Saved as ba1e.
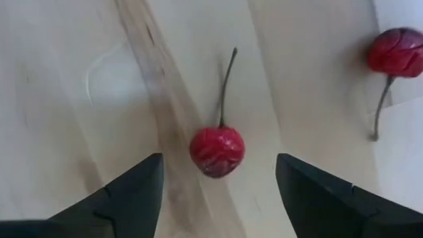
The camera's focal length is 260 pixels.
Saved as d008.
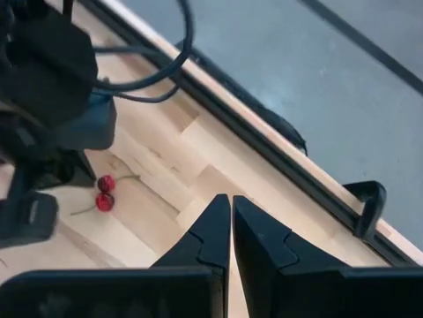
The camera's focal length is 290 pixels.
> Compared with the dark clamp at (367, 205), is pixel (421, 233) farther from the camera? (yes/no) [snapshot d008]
yes
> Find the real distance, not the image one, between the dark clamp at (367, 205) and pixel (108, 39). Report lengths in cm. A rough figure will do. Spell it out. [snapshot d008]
forty-two centimetres
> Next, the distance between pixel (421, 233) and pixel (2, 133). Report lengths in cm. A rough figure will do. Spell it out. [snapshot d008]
one hundred sixty centimetres
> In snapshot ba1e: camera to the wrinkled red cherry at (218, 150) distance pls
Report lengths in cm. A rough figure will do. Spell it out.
eleven centimetres
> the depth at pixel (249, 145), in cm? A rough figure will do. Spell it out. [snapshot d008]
forty centimetres
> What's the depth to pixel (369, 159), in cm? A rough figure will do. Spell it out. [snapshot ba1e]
thirteen centimetres
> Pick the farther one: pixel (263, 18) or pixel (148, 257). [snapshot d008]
pixel (263, 18)
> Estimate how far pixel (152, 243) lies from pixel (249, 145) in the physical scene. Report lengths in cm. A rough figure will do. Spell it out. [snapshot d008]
eighteen centimetres
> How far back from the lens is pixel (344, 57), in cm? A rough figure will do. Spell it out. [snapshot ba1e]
twelve centimetres
